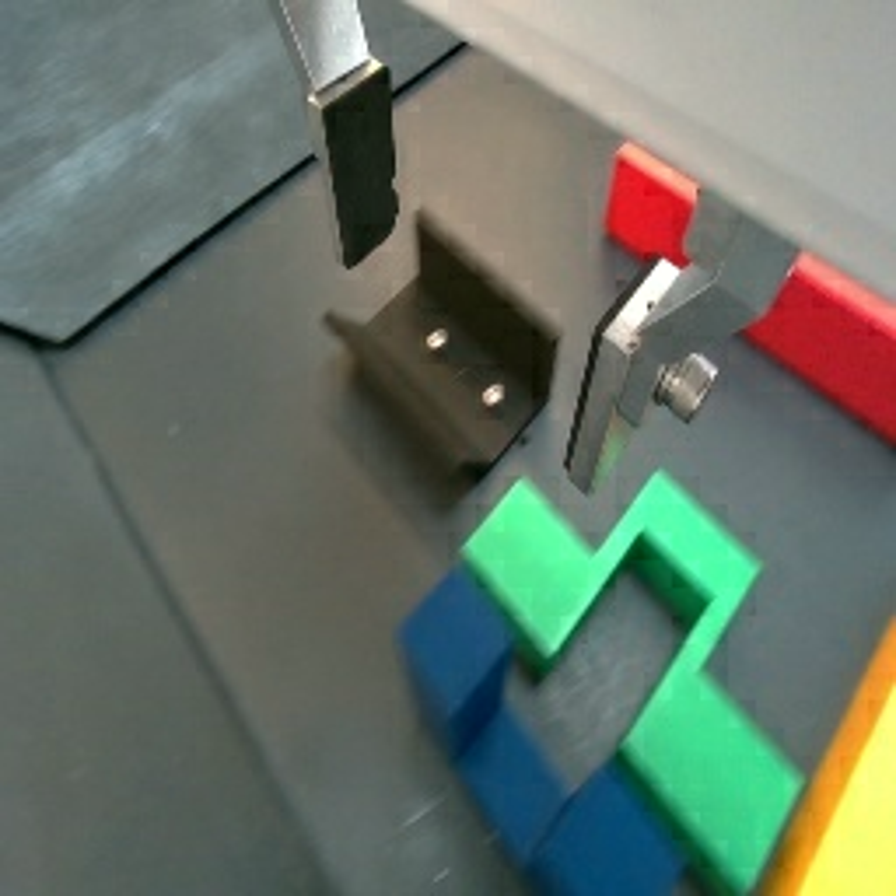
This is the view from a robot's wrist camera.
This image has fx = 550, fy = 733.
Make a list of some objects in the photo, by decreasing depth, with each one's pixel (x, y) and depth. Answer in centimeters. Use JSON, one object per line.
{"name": "black metal bracket", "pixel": [460, 355], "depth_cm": 36.3}
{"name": "red block", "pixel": [831, 330], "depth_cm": 32.2}
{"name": "green block", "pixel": [705, 768], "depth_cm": 23.4}
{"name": "blue block", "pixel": [509, 775], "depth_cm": 23.1}
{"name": "blue block", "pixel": [456, 649], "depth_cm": 18.9}
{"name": "blue block", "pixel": [603, 841], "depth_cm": 16.3}

